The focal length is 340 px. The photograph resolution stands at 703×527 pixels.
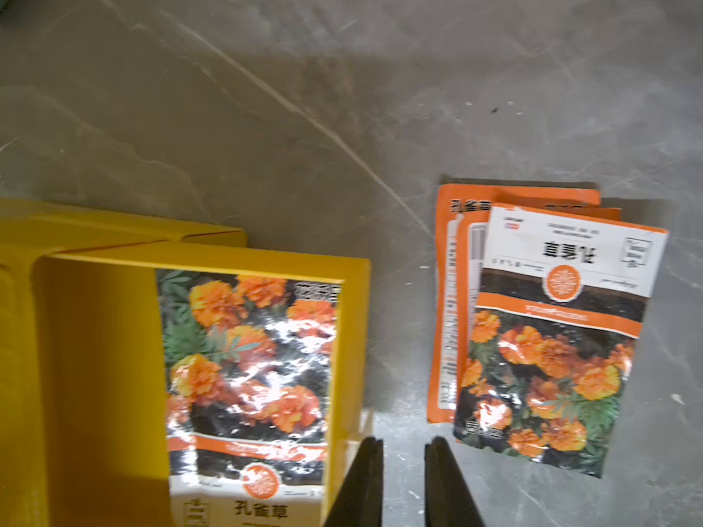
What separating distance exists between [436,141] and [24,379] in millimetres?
242

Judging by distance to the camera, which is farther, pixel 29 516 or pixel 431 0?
pixel 431 0

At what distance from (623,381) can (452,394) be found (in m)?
0.121

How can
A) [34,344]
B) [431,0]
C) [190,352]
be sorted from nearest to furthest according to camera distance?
1. [34,344]
2. [190,352]
3. [431,0]

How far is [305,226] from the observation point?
0.908 feet

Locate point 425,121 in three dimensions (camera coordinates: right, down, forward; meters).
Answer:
(0.054, -0.096, 0.242)

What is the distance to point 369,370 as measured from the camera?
28.3cm

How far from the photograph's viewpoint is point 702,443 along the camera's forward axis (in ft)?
0.748

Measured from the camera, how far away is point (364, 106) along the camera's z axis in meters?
0.251

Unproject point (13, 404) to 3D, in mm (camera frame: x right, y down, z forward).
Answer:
(-127, 50, 150)

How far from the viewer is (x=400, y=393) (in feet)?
0.922

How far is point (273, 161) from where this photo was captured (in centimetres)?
27.4

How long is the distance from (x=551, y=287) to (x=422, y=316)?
96 mm

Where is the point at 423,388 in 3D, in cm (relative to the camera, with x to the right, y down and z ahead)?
(6.0, 9.5, 27.6)

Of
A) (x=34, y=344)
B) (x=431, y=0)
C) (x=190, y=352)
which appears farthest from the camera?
(x=431, y=0)

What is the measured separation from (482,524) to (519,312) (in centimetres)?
19.6

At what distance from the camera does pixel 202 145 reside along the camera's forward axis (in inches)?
11.27

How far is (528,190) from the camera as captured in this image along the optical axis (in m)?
0.230

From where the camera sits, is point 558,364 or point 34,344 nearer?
point 34,344

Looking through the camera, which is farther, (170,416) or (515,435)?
(515,435)

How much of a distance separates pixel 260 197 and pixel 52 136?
183mm

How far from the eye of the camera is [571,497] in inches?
10.23

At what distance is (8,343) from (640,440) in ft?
1.225
